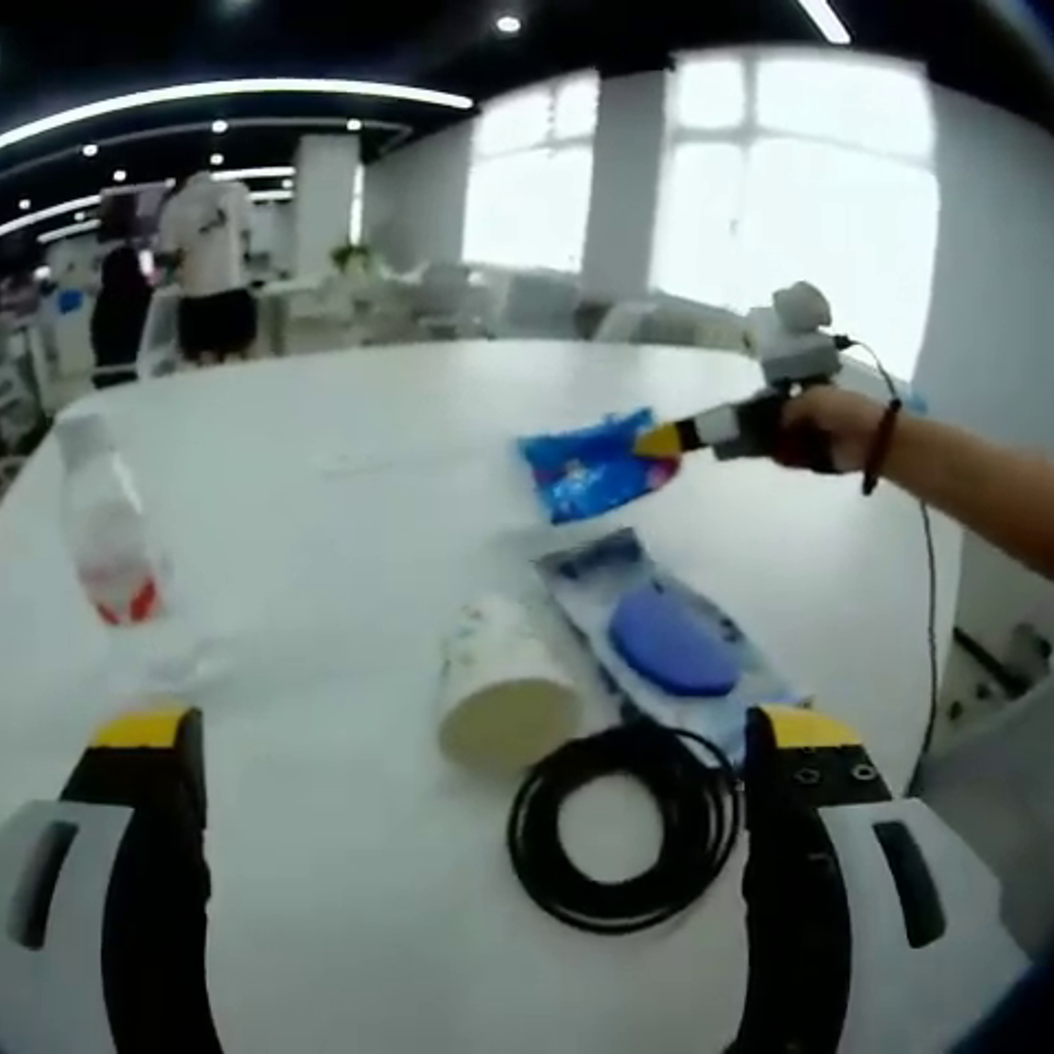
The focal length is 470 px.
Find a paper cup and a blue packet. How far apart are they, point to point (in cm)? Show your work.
Paper cup: pixel (508, 703), depth: about 20.0 cm
Blue packet: pixel (587, 471), depth: about 35.0 cm
Difference in the image plane: about 14.0 cm
Depth difference = 35.0 - 20.0 = 15.0 cm
Total distance = sqrt(difference in the image plane^2 + depth difference^2) = sqrt(14.0^2 + 15.0^2) = 20.5 cm
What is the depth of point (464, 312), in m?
2.729
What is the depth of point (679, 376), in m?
1.099
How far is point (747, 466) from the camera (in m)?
0.619
